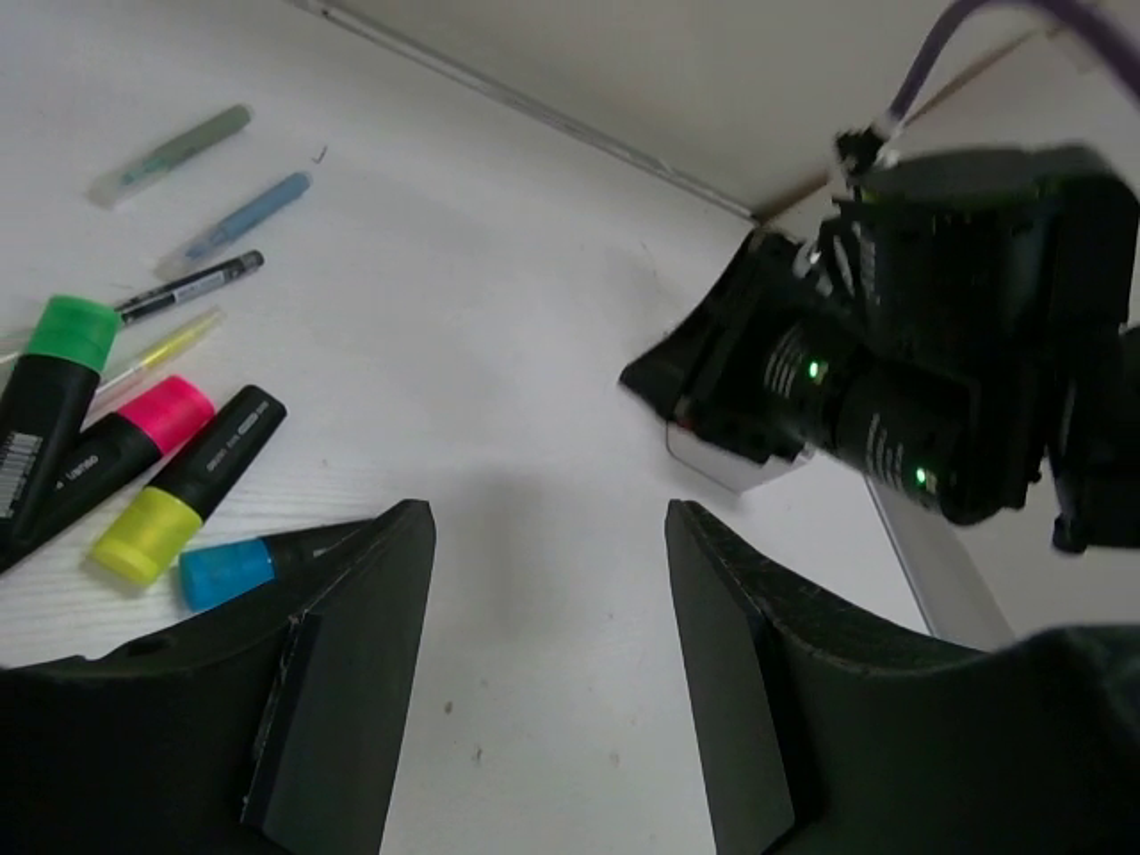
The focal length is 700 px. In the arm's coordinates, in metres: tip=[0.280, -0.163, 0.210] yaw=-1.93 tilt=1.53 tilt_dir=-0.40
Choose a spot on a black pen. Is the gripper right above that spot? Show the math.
Black pen: at (207, 280)
Spot straight below the gripper: (244, 711)
Gap right in the image ≈ -0.073 m
Gap up in the image ≈ 0.192 m
Image right, in the arm's axes = (cos(yaw), sin(yaw)) = (cos(-1.93), sin(-1.93)) = (-0.352, -0.936)
Image up, in the arm's axes = (-sin(yaw), cos(yaw)) = (0.936, -0.352)
Move = gap right × image right + gap up × image up = -0.073 × (-0.352, -0.936) + 0.192 × (0.936, -0.352) = (0.205, 0.001) m
Goal = tip + move = (0.280, -0.163) + (0.205, 0.001) = (0.485, -0.162) m
Length of the move = √(0.205² + 0.001²) = 0.205 m
Lined up (within 0.02 m)? 0.205 ≥ 0.02, so no
